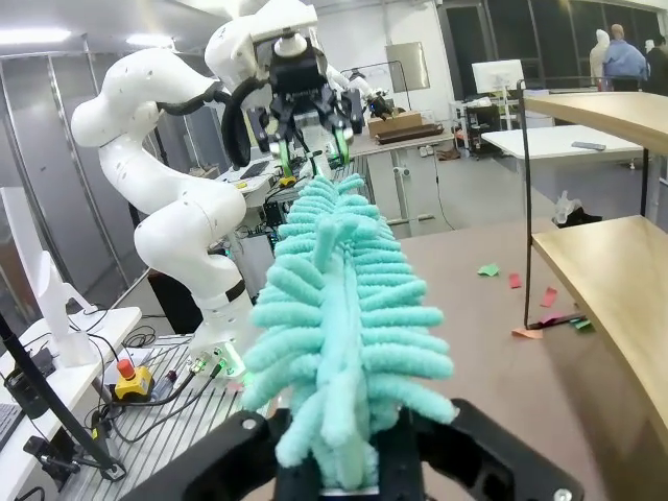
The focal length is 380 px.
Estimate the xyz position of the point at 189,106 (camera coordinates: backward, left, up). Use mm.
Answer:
(-644, 280, 294)

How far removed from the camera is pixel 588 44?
5.404m

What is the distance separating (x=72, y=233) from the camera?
2.702 m

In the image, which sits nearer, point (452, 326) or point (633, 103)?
point (633, 103)

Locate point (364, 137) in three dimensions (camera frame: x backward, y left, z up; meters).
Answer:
(-2.446, -0.201, 0.831)

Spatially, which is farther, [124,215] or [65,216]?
[124,215]

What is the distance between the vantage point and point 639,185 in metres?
2.772

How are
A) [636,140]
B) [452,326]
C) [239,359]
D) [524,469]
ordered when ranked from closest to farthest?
[524,469]
[636,140]
[452,326]
[239,359]

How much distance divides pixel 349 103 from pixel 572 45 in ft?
26.681

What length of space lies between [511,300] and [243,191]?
181.8 centimetres

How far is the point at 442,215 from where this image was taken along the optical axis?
3229 mm

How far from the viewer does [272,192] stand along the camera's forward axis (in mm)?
2185

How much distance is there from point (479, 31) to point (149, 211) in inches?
287.26

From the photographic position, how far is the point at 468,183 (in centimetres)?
394.6

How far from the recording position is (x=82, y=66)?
2.688 meters

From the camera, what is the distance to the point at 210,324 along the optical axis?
76.5 cm

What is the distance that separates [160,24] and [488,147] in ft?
14.979

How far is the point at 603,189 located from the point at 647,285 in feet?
11.379

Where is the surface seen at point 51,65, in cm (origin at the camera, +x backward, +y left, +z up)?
(-226.2, 246.4, 169.4)

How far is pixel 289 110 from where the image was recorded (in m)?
0.430

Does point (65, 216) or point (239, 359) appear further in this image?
point (65, 216)

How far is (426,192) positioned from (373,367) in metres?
3.993

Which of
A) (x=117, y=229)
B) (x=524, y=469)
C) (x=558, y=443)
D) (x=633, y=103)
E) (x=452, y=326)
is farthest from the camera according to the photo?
(x=117, y=229)
